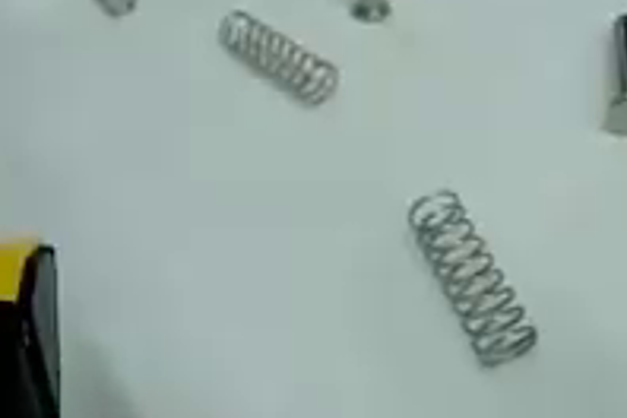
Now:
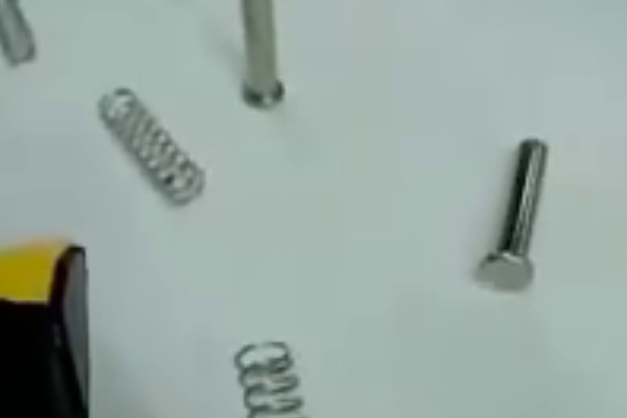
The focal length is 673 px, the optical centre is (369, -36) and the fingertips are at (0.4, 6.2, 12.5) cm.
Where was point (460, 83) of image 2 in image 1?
out of view
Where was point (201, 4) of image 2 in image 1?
out of view
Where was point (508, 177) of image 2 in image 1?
[612, 45]
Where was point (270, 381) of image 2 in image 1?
[449, 226]
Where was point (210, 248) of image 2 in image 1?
[354, 133]
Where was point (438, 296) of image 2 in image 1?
[576, 144]
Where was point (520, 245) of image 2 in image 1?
out of view
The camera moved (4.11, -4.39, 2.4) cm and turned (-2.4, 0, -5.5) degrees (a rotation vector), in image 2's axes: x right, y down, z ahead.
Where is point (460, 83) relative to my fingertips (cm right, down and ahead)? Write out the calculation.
In image 1: out of view, so can't triangulate
Depth by eye ≈ 27.0 cm
Right of the camera = (x − centre x) × depth / focal length = (460 − 369) × 27.0 / 673 = 3.7 cm
Down from the camera = (y − centre y) × depth / focal length = (83 − (-36)) × 27.0 / 673 = 4.8 cm
Offset = (right, down, depth) − fingertips = (3.7, 4.8, 27.0) − (0.4, 6.2, 12.5) = (3.3, -1.4, 14.5) cm
Between the fingers? no
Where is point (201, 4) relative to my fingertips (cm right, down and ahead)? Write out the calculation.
In image 1: out of view, so can't triangulate
Depth by eye ≈ 30.8 cm
Right of the camera ≈ -7.9 cm
Down from the camera ≈ 1.9 cm
Offset = (right, down, depth) − fingertips = (-7.9, 1.9, 30.8) − (0.4, 6.2, 12.5) = (-8.3, -4.3, 18.3) cm
Between the fingers? no
